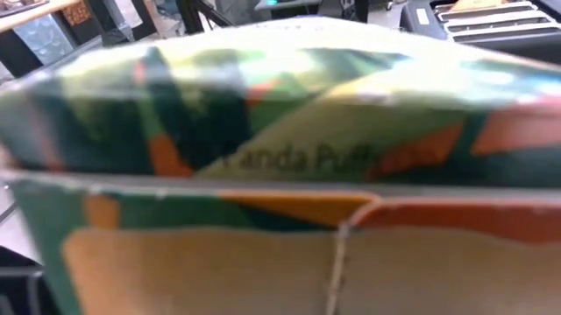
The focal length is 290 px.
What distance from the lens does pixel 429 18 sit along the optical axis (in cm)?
51.9

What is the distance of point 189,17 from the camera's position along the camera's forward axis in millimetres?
683

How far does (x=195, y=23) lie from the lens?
2.274 feet

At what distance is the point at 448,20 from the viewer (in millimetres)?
516

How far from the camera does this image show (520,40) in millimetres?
407

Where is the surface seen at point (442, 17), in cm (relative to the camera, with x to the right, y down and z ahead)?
(30.7, -26.7, 52.5)

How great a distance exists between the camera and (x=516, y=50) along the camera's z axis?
0.391 m

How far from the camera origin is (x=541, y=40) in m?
0.394

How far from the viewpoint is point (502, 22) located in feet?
1.567

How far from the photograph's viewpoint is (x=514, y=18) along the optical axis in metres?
0.478
